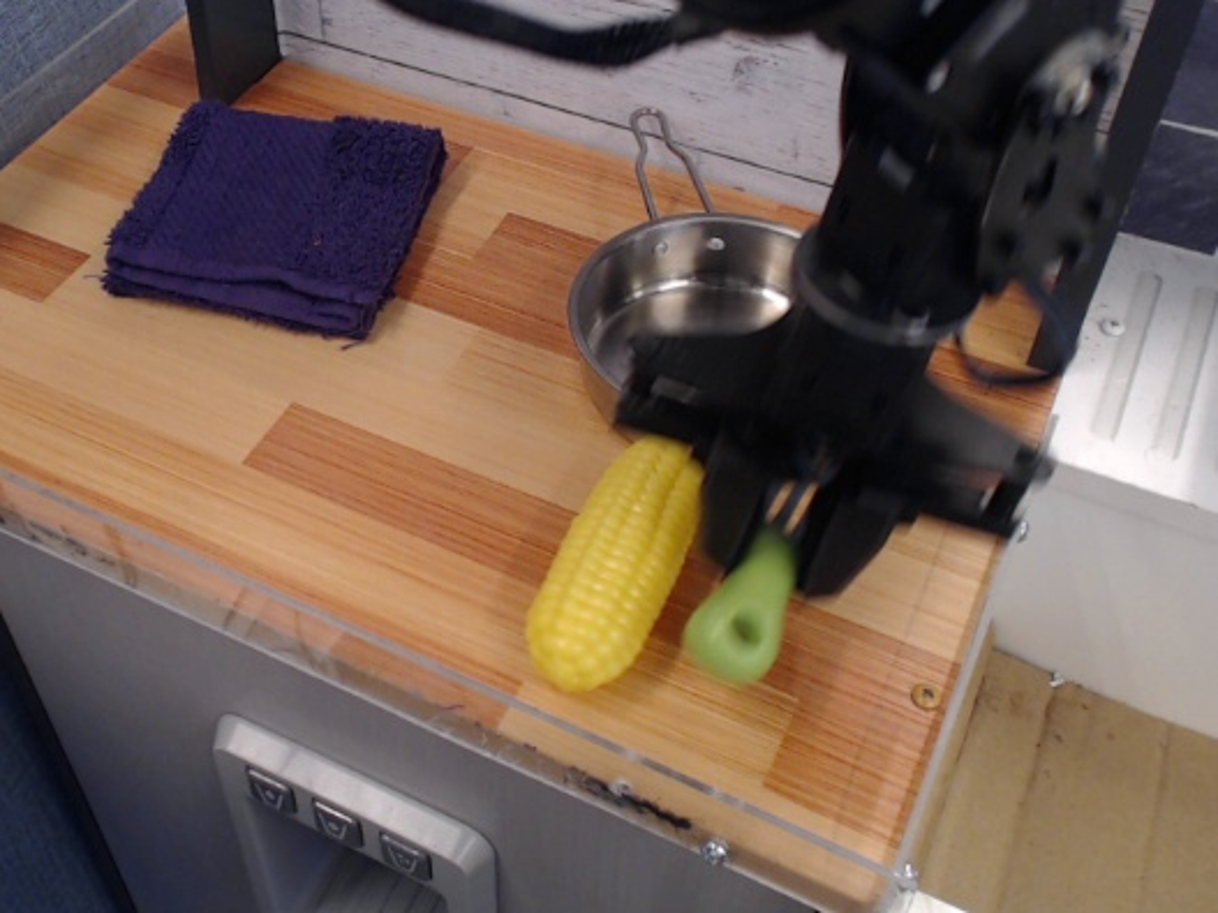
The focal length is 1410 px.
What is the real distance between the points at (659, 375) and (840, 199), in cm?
6.9
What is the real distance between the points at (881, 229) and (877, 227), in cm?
0.1
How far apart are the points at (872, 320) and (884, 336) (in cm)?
0.4
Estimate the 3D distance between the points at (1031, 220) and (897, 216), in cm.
2.5
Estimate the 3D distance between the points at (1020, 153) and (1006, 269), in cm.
3.9
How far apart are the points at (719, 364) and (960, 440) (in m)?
0.060
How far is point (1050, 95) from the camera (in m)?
0.245
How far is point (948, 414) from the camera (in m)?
0.343
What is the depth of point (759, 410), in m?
0.339
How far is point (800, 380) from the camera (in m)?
0.326
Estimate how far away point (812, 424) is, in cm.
33.5
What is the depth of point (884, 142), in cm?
28.5
